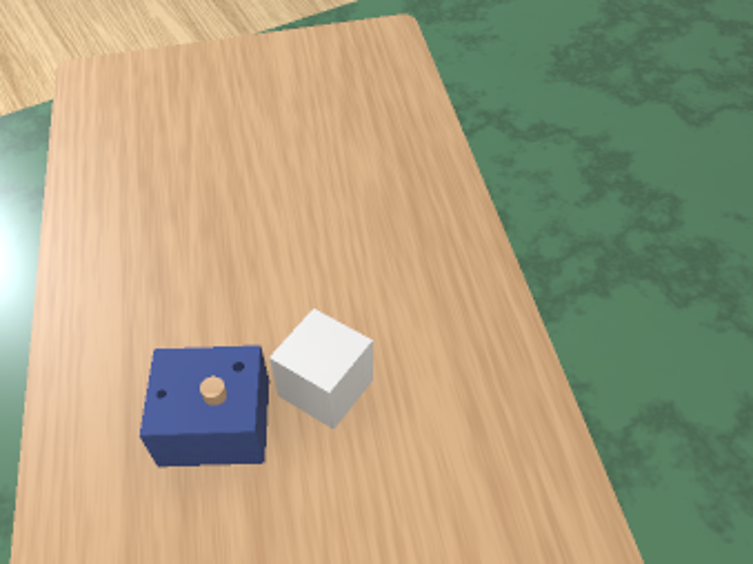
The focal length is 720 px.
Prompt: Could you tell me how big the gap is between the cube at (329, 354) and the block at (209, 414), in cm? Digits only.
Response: 0.6

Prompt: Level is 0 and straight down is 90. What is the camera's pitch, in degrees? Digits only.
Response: 50

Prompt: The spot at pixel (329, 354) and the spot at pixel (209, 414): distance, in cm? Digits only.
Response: 7.7

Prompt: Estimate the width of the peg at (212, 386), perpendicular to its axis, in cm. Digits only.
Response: 1.4

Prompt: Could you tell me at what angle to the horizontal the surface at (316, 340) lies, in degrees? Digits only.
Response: 0

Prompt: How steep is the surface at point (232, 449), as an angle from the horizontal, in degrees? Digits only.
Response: 90

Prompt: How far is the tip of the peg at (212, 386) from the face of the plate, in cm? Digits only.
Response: 0.9

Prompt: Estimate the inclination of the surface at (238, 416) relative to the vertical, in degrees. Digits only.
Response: 90

